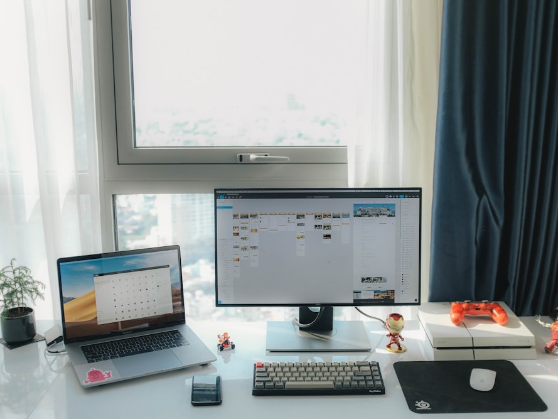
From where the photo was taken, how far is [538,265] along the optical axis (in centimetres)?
159

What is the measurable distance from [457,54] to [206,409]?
3.98ft

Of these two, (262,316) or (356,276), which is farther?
(262,316)

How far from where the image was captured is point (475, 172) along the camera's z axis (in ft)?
5.10

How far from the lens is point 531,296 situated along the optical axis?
162 cm

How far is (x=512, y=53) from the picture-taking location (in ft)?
4.95

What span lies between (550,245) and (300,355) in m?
0.88

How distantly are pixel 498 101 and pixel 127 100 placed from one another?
1191 mm

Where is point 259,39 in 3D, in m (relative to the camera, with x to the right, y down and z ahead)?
(-0.06, -0.56, 1.64)

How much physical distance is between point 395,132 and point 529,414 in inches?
34.4

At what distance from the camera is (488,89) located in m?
1.53

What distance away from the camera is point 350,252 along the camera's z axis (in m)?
1.46

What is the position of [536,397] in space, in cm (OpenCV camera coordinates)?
(60, 44, 116)

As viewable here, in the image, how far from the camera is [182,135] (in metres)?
1.70

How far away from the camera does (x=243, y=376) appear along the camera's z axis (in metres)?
1.30

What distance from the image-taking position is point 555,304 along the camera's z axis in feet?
5.38

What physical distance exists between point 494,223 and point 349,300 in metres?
0.53

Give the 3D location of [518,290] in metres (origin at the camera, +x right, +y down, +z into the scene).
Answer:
(0.79, 0.27, 1.64)

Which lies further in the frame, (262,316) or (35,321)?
(262,316)

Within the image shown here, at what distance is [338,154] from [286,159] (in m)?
0.18
